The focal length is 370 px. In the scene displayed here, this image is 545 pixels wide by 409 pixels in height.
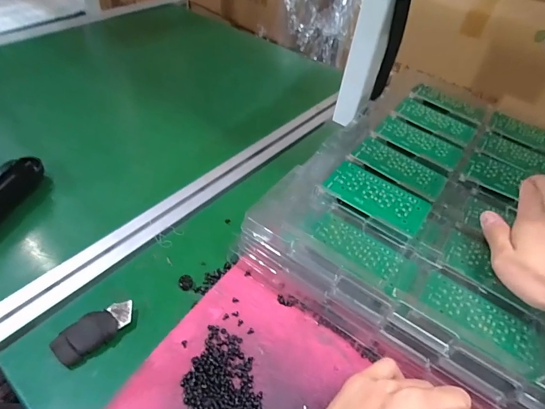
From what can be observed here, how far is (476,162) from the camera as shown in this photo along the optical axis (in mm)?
479

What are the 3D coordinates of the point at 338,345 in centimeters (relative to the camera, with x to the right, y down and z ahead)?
(6.2, 13.4, 36.0)

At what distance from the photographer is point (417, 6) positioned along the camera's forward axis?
0.901 m

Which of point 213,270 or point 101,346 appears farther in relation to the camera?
point 213,270

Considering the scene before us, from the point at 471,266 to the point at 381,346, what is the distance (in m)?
0.118

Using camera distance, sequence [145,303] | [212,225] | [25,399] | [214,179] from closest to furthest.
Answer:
[25,399]
[145,303]
[212,225]
[214,179]

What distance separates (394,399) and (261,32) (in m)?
1.051

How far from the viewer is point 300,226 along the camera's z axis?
0.374 m

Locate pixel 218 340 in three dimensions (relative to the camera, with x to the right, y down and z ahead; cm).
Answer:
(-5.0, 12.6, 34.5)

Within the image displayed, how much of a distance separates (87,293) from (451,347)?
0.334 metres

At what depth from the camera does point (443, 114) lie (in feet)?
1.808

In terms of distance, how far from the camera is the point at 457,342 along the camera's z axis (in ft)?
0.981

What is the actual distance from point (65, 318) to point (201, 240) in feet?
0.519

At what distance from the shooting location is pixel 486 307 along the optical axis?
0.345 metres

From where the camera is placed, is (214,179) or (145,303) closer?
(145,303)

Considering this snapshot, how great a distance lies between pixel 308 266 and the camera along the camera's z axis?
35.0 centimetres

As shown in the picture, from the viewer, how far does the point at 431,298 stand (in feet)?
1.120

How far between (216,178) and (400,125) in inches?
10.37

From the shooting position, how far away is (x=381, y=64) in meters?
0.586

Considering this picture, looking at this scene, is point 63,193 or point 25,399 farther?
point 63,193

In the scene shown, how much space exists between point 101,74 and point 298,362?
32.55 inches

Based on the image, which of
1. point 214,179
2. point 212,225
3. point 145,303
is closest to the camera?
point 145,303

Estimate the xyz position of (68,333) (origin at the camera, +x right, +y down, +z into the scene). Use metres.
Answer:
(-0.186, 0.117, 0.331)
